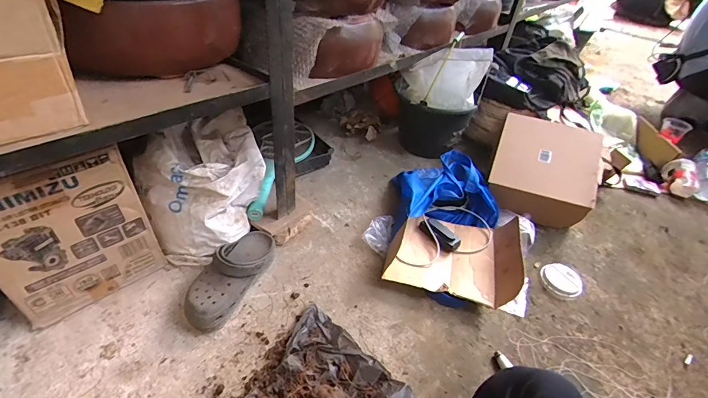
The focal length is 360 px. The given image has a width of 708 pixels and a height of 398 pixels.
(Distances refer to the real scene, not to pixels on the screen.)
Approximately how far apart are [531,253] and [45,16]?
0.987 m

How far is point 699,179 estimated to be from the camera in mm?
1092

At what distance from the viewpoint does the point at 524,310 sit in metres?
0.793

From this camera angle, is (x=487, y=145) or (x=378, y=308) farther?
(x=487, y=145)

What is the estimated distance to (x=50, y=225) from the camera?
0.583m

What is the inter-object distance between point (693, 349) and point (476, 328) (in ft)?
1.535

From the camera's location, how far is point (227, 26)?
70.7 centimetres

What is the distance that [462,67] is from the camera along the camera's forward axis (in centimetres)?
103.4

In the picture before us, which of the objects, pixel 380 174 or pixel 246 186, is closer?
pixel 246 186

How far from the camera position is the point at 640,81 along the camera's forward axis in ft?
5.819

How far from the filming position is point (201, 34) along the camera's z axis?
0.678m

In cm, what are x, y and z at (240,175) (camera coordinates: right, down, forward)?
(-23.9, -4.9, 75.7)

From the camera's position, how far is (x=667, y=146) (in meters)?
1.210

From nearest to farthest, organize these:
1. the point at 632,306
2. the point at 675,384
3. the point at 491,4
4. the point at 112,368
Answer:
the point at 112,368, the point at 675,384, the point at 632,306, the point at 491,4

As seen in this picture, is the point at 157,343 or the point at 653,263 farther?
the point at 653,263

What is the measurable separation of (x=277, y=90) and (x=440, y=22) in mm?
679

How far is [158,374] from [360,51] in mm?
797

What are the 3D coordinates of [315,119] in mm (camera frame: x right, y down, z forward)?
(-155, -318, 1442)

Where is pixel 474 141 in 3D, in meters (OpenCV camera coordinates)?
(0.428, -0.204, 1.277)

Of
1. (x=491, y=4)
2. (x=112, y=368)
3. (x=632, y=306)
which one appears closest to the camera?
(x=112, y=368)

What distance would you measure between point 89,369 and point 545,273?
95.5 cm

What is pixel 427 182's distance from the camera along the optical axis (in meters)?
1.031

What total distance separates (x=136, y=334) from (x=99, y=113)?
16.13 inches
